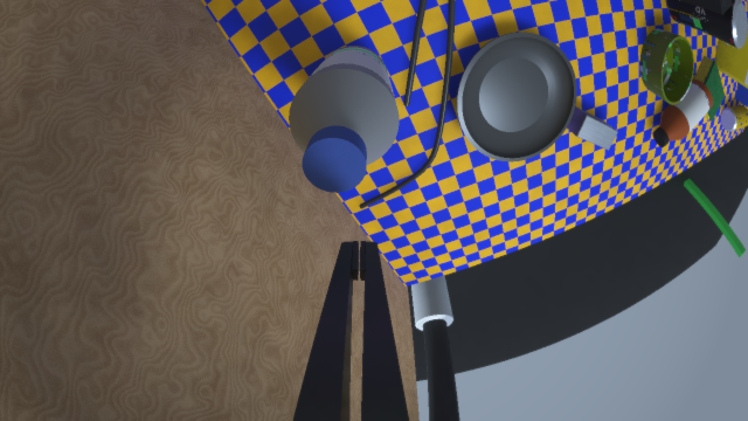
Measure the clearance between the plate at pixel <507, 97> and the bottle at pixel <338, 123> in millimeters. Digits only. 68
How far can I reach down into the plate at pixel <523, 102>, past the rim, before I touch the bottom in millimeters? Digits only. 19
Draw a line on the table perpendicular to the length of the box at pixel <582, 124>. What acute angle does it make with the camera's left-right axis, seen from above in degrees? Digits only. 80
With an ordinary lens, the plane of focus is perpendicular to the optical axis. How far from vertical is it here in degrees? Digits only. 48
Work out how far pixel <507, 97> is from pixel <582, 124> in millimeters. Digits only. 102
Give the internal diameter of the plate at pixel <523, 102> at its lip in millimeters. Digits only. 142
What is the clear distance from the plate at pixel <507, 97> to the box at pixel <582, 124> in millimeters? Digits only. 12
